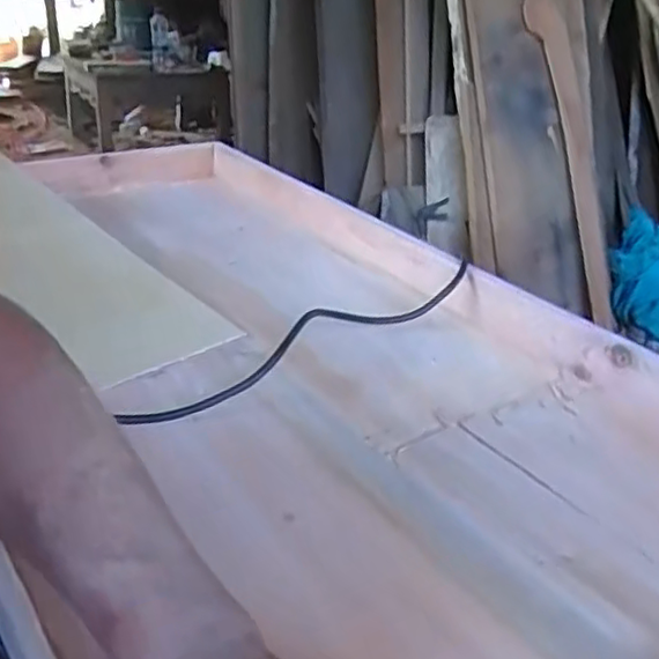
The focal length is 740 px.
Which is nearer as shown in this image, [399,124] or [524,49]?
[524,49]

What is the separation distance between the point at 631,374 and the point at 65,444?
44.3cm

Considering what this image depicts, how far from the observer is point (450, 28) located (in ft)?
5.37

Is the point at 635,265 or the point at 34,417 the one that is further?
the point at 635,265

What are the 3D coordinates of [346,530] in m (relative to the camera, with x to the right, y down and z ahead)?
(0.010, 0.121, 0.445)

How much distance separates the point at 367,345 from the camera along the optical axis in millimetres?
622

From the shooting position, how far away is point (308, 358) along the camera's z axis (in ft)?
1.95

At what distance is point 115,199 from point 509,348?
1.908 feet

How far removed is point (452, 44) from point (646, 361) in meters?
1.25

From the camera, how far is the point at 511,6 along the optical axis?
1575 millimetres

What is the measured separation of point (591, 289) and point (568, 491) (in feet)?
4.01

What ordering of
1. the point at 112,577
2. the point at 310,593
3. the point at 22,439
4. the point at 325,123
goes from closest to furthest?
the point at 112,577 < the point at 22,439 < the point at 310,593 < the point at 325,123

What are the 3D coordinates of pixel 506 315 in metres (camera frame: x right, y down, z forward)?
(0.157, -0.012, 0.667)

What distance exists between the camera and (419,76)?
1763 mm

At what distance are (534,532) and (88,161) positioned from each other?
0.77m

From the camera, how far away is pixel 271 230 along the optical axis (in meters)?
0.88

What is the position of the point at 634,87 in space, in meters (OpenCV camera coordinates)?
(0.947, -0.751, 2.391)

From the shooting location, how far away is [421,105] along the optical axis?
1.77m

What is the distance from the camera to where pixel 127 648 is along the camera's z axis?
0.26 m

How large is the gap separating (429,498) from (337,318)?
0.21m

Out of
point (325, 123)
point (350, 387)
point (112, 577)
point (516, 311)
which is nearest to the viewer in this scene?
point (112, 577)

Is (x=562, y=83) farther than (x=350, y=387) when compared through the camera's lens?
Yes

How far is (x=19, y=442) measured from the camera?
0.30 m
